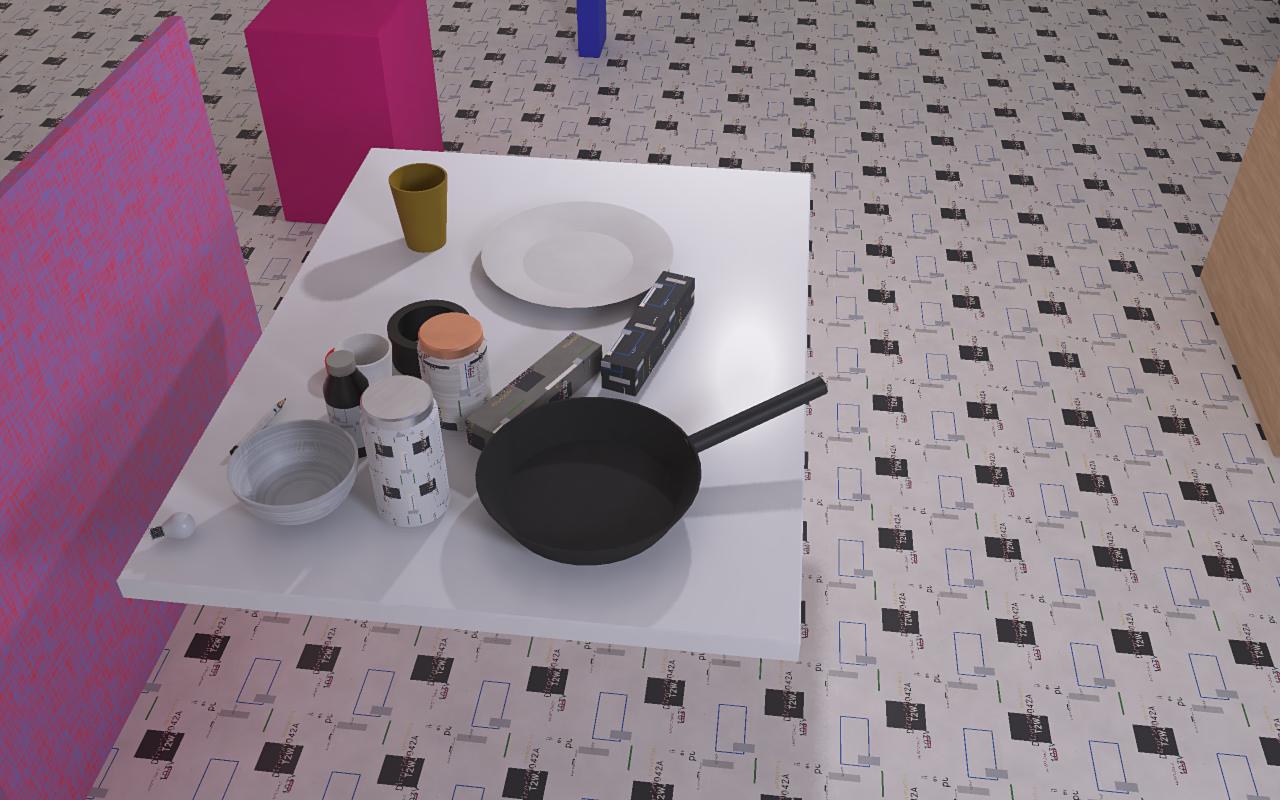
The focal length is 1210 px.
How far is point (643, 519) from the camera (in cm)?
128.9
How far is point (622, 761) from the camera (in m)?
1.76
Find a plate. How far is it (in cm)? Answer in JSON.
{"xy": [577, 254], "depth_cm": 167.6}
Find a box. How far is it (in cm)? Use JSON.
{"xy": [647, 334], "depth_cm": 147.3}
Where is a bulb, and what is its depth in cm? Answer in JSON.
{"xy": [175, 526], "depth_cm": 125.4}
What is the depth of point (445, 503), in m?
1.29
